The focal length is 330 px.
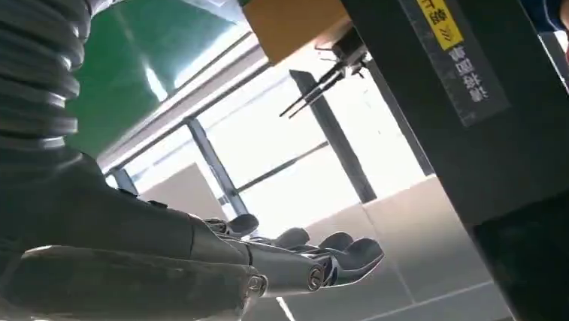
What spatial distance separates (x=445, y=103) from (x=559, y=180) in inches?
5.46

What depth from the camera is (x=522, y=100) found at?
0.321 m

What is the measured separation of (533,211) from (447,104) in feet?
0.479

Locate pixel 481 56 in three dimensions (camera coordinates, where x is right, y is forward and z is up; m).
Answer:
(0.205, 0.327, 0.108)

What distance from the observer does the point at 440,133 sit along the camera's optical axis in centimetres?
35.4

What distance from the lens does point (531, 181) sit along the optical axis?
0.331 metres

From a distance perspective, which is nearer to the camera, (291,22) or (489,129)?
(489,129)

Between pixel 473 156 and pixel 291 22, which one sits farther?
pixel 291 22

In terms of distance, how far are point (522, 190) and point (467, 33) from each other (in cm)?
17.6

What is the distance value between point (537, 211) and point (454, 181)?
87 millimetres

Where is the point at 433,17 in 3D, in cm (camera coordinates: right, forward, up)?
(15.8, 33.5, 15.2)

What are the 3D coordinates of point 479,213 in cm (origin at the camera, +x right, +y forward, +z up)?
(21.8, 35.5, -5.9)

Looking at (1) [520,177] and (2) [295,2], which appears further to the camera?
(2) [295,2]

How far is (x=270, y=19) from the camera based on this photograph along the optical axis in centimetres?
55.6

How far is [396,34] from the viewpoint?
35.1cm

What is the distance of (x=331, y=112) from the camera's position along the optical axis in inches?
132.99

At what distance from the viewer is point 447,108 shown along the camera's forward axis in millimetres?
346

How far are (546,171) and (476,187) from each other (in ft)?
0.220

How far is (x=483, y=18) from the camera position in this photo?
320 mm

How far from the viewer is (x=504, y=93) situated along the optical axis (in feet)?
1.067

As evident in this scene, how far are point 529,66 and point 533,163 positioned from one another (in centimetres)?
10.1
